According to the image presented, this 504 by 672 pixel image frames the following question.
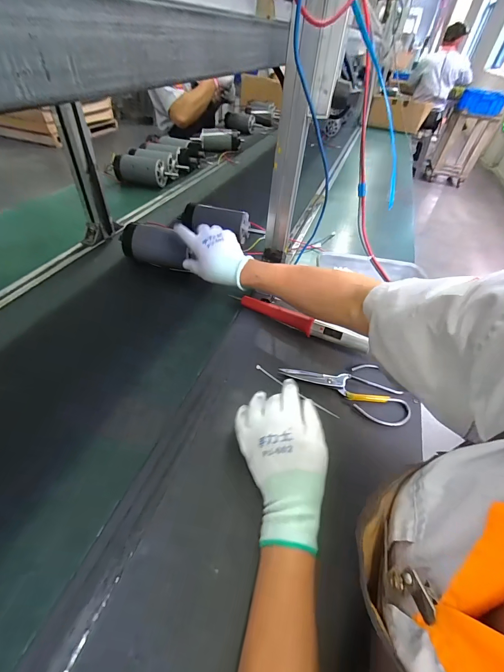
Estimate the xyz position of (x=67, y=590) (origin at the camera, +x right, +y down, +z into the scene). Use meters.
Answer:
(-0.174, 0.240, 0.281)

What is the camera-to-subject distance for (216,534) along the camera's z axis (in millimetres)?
327

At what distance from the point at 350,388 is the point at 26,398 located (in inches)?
18.40

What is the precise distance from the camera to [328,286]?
0.434m

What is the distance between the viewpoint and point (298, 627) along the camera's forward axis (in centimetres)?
23.8

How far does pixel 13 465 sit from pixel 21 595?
0.462 ft

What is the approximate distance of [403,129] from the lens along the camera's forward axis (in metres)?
1.964

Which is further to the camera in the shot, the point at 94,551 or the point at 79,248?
the point at 79,248

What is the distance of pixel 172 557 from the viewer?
1.019ft

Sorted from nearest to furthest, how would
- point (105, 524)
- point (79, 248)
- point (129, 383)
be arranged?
point (105, 524) → point (129, 383) → point (79, 248)

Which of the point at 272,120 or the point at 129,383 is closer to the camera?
the point at 129,383

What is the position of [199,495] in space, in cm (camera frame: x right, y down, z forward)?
(-6.2, 18.9, 35.4)

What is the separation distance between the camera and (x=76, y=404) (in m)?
0.419

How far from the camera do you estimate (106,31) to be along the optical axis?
15.2 cm

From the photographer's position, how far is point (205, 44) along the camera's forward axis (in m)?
0.226

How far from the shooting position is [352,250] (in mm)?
793

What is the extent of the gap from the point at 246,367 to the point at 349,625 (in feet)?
1.045

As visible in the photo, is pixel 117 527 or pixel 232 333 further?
pixel 232 333

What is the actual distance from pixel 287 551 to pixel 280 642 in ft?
0.196

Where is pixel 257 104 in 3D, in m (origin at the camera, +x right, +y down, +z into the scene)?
(0.033, -1.220, 1.573)

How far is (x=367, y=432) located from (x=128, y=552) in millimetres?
327

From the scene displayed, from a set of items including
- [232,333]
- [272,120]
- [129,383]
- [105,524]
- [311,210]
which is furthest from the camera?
[272,120]

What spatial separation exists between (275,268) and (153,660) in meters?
0.471
